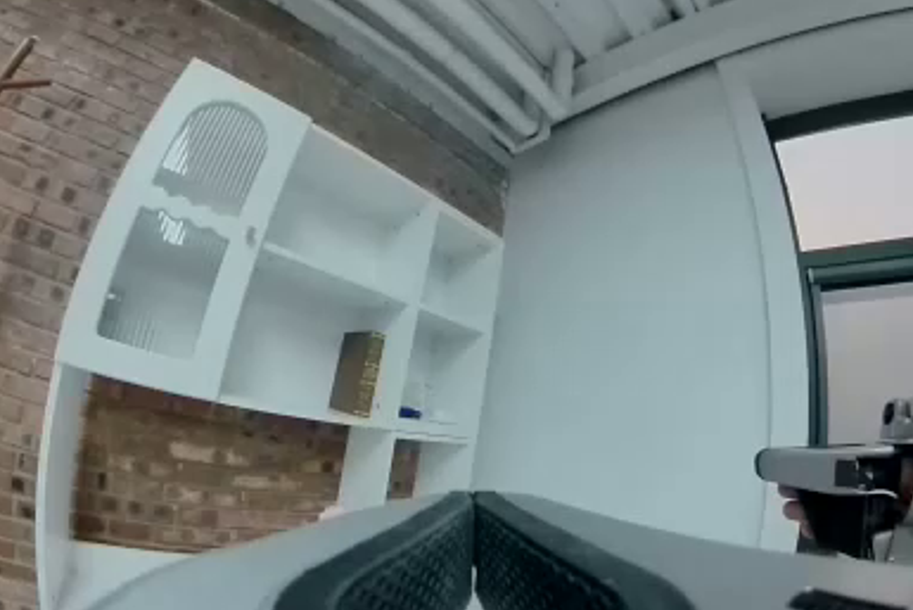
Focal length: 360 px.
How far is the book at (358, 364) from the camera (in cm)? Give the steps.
Real size ≈ 22.6 cm
Edges: (349, 414), (365, 330)
Size in pixels = √((365 - 349)² + (414 - 330)²) = 86 px
Distance = focal length · real size / size in pixels = 360 · 22.6 / 86 = 94.6 cm
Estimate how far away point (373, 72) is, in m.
1.26
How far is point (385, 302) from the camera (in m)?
0.94
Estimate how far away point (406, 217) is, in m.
1.08
